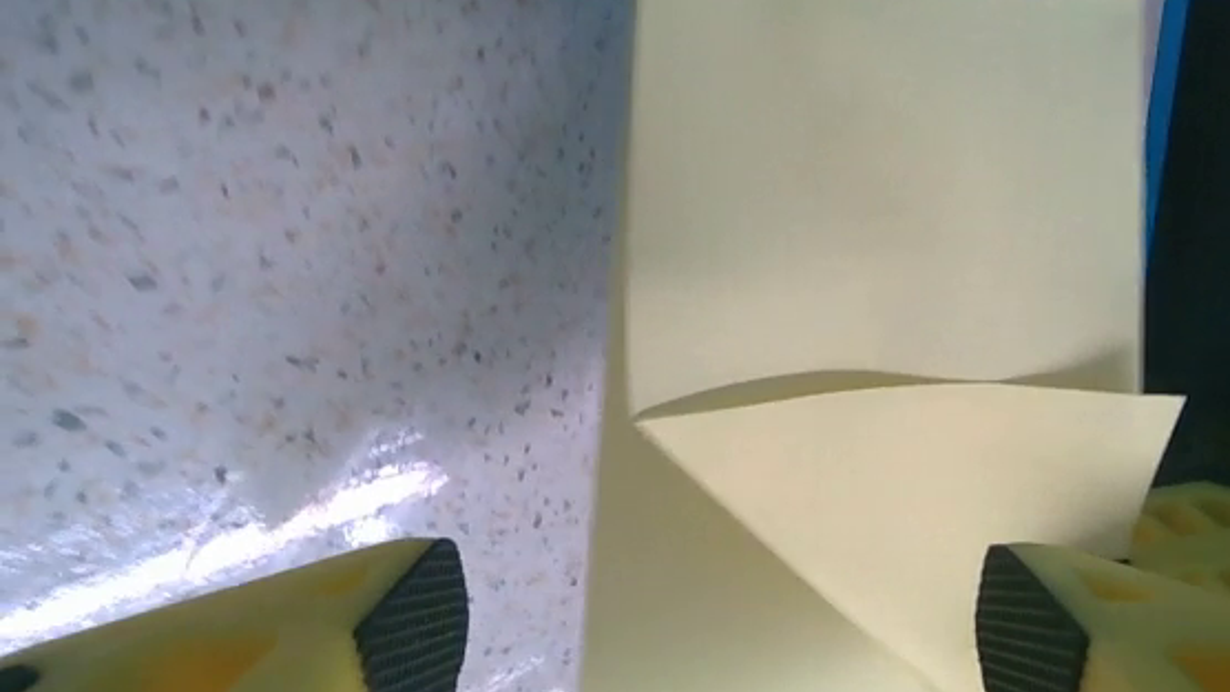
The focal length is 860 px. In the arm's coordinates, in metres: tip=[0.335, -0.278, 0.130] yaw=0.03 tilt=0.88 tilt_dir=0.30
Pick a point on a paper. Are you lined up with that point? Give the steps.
Paper: at (881, 180)
Spot straight below the gripper: (262, 336)
Offset right in the picture ~ 0.051 m
Offset up in the picture ~ 0.036 m
Picture right, in the arm's axes = (cos(yaw), sin(yaw)) = (cos(0.03), sin(0.03)) = (1.000, 0.030)
Picture up, in the arm's axes = (-sin(yaw), cos(yaw)) = (-0.030, 1.000)
Move = offset right * picture right + offset up * picture up = 0.051 * (1.000, 0.030) + 0.036 * (-0.030, 1.000) = (0.050, 0.038) m
Goal = tip + move = (0.335, -0.278) + (0.050, 0.038) = (0.385, -0.240) m
Distance to move = sqrt(0.050**2 + 0.038**2) = 0.063 m
Lined up (within 0.02 m)? 0.063 >= 0.02, so no
